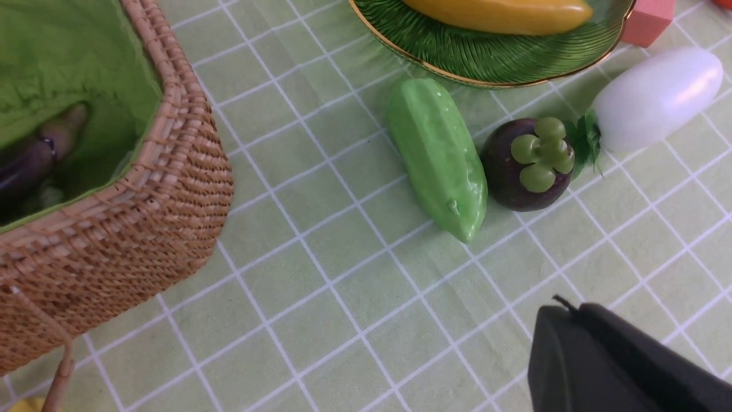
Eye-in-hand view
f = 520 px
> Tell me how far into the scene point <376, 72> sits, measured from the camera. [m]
0.420 m
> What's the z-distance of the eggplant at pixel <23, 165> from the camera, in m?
0.326 m
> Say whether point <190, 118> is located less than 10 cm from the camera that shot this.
nope
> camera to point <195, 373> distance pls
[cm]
31.9 cm
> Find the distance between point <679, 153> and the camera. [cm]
43.0 cm
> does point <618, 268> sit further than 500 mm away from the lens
nope
